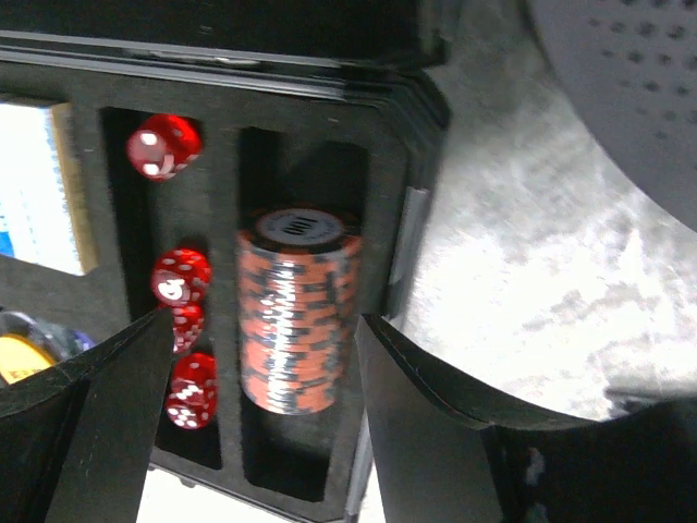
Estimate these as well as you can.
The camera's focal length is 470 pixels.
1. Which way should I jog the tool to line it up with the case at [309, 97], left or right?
It's right for the case at [309, 97].
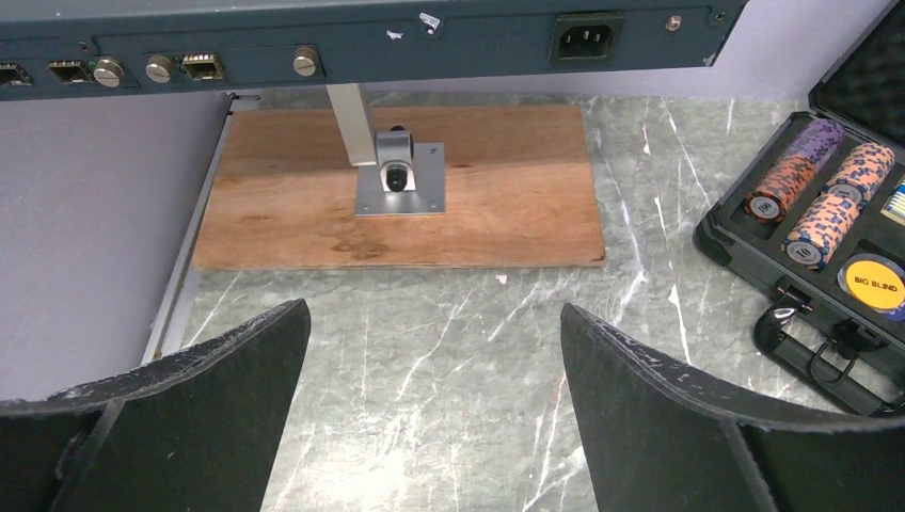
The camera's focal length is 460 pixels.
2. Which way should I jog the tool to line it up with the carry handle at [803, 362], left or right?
It's right for the carry handle at [803, 362].
